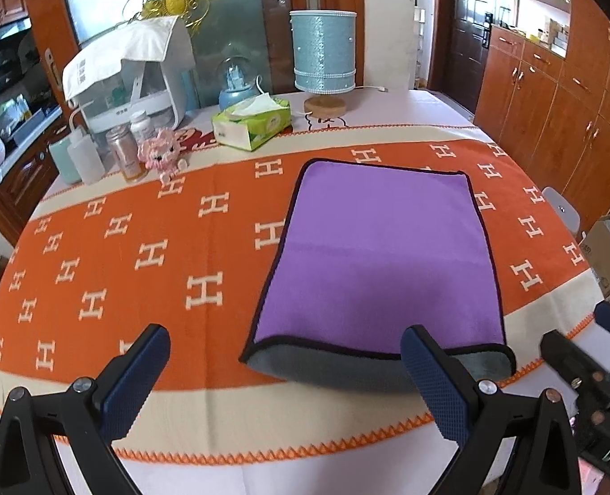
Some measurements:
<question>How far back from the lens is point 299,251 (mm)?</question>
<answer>336</answer>
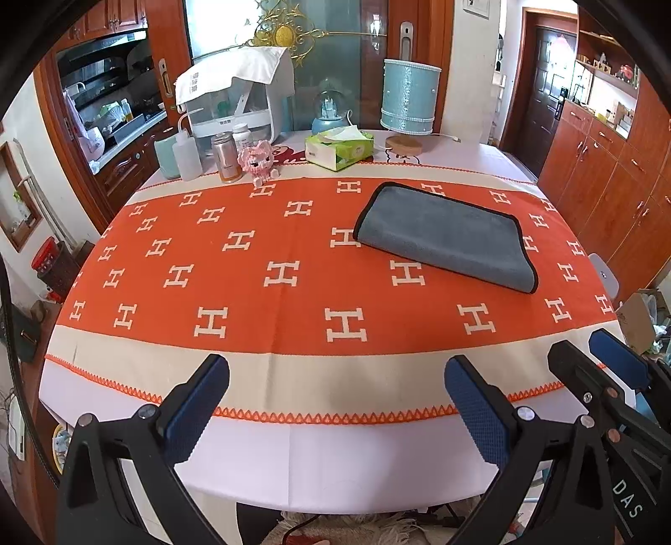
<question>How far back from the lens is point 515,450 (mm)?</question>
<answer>49</answer>
